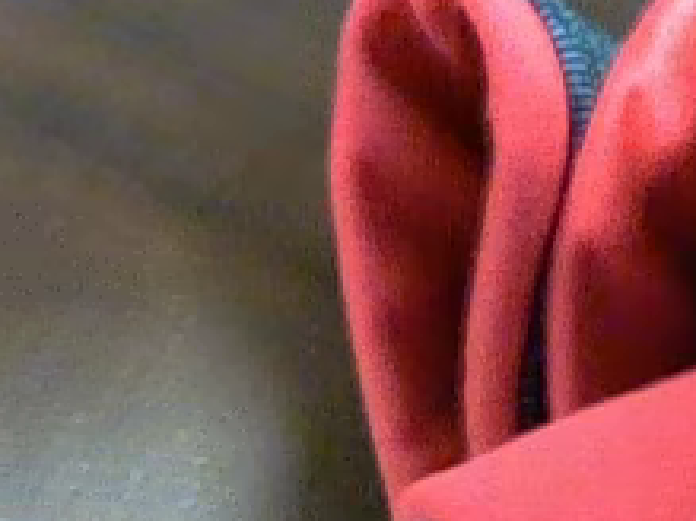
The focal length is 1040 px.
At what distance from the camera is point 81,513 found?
139mm

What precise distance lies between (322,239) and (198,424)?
0.097ft

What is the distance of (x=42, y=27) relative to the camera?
0.453ft

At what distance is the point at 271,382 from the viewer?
147 mm

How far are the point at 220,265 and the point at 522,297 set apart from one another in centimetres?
5.2

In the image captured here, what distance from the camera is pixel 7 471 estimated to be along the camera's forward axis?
13.7 cm

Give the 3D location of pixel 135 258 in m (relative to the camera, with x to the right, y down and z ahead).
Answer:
(-0.026, 0.000, 0.141)

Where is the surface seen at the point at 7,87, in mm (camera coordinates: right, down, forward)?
(-38, -20, 137)

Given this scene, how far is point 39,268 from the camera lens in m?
0.138

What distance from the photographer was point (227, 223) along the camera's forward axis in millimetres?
145

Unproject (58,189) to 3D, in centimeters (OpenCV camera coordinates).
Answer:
(-3.3, -0.8, 13.8)

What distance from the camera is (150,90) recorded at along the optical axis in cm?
14.2

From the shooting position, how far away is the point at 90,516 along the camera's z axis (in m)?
0.140

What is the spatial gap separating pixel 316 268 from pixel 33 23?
4.4 centimetres

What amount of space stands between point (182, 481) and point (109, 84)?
0.167ft

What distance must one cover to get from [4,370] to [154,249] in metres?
0.023

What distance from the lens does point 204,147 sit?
14.4 centimetres
